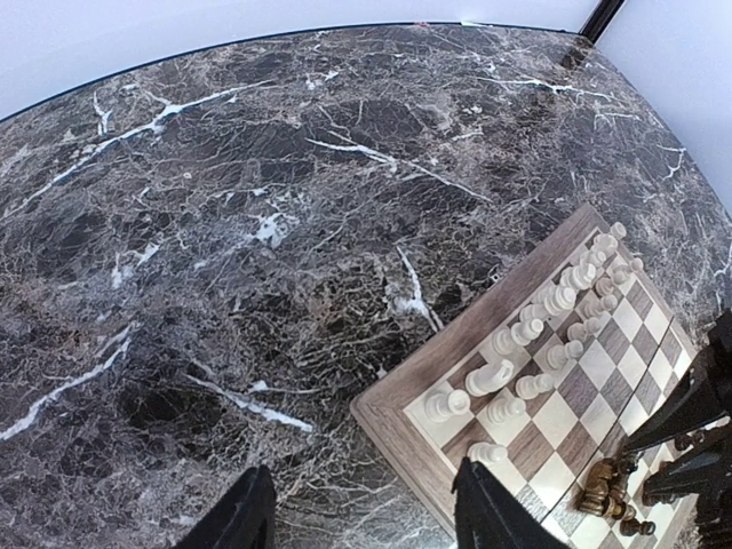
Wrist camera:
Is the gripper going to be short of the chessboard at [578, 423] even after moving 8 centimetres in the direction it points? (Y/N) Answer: Y
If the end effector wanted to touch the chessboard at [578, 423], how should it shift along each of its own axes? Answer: 15.2 centimetres to the right, 10.2 centimetres down, 10.9 centimetres forward
